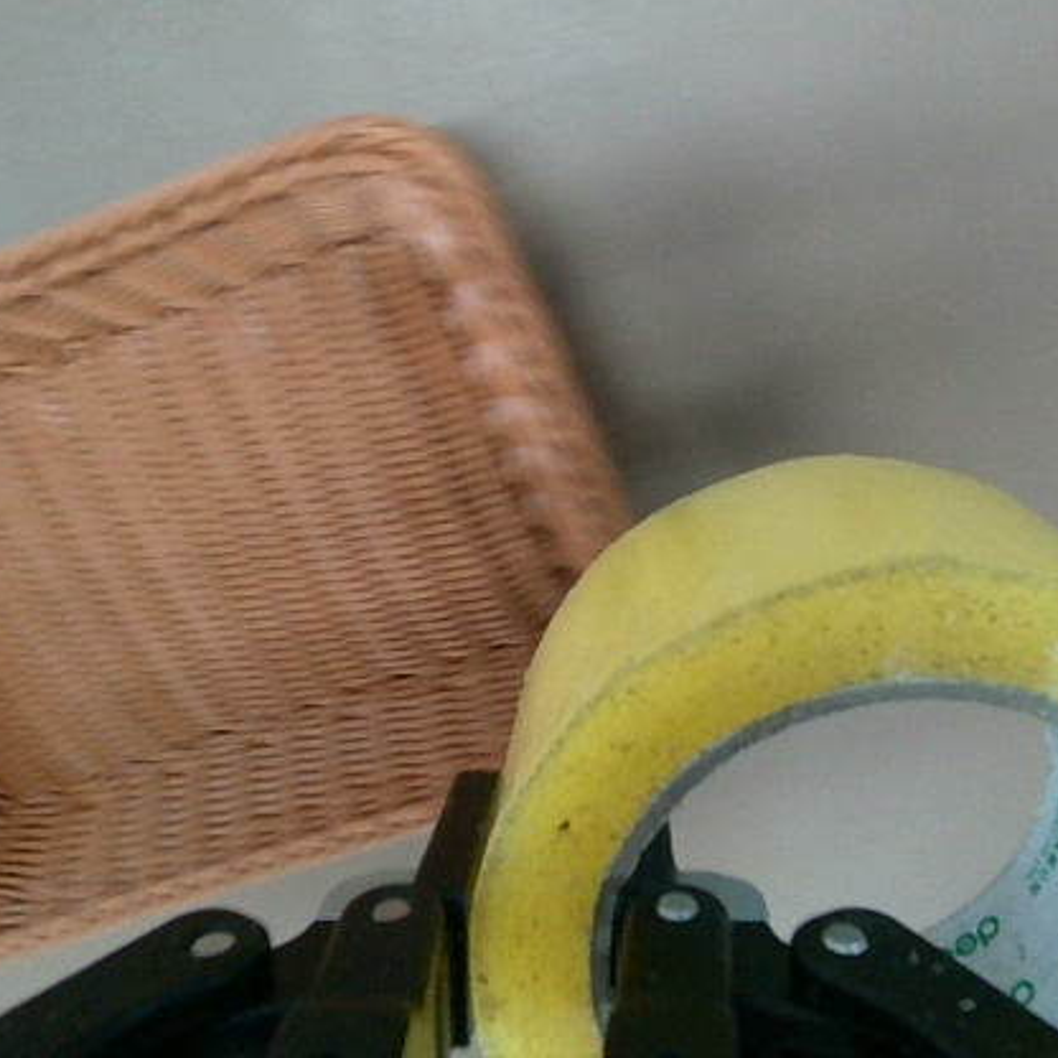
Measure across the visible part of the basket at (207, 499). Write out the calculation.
Physical span ~ 24.3 cm
Edge pixels: (37, 239), (284, 869)
Apparent span = sqrt((284 - 37)**2 + (869 - 239)**2) = 677 px
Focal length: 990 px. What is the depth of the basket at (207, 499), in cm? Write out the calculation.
Distance = focal length * physical span / apparent span = 990 * 24.3 / 677 = 35.5 cm
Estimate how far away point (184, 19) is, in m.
0.326
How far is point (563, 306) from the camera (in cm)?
36.7
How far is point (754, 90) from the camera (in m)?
0.342
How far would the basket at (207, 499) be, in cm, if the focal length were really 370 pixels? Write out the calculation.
Distance = focal length * physical span / apparent span = 370 * 24.3 / 677 = 13.3 cm
